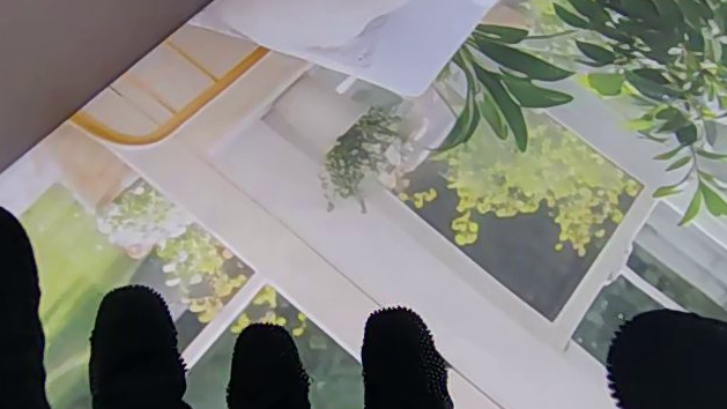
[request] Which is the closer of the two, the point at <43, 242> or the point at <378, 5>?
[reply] The point at <43, 242>.
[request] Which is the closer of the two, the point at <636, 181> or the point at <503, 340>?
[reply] The point at <503, 340>.
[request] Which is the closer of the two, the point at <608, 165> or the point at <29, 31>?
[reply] The point at <29, 31>.
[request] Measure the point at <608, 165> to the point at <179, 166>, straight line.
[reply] My estimate is 0.390 metres.
